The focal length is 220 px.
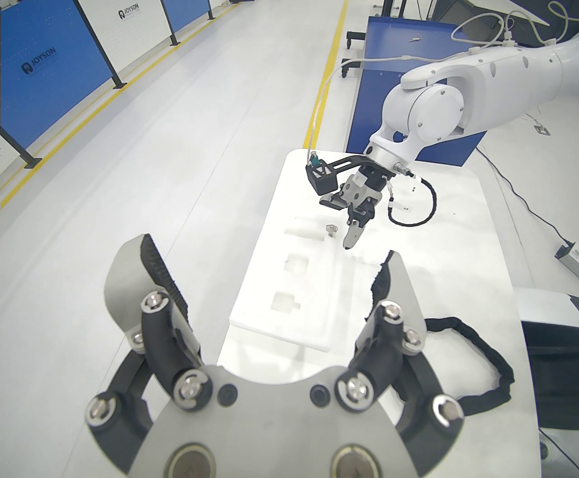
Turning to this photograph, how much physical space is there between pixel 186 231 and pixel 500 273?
4.544 feet

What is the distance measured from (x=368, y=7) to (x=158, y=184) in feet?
16.006

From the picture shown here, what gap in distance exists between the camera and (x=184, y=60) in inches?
111.04

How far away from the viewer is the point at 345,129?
177.1 cm

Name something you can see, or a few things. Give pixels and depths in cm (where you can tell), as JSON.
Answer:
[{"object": "power strip", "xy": [567, 250]}, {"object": "blue cabinet", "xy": [374, 41], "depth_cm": 71.1}, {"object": "white table", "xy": [474, 253], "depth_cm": 50.0}]

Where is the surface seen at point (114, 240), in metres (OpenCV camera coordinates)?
(-1.027, -0.013, 1.335)

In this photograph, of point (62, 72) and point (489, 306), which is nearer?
point (489, 306)

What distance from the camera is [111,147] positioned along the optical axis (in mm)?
1879

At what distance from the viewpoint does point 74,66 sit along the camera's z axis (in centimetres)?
202.1

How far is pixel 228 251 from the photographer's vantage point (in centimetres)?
123.7

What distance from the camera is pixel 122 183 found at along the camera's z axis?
5.270ft

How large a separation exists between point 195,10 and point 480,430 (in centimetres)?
554.4

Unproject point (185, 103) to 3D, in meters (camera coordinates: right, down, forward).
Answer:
(-0.943, -1.434, 2.173)

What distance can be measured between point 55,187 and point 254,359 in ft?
7.474

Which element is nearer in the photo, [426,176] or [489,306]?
[489,306]

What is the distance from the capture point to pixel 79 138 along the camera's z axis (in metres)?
2.025

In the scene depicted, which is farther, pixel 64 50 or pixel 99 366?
pixel 64 50

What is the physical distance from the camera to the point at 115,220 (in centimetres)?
142.0
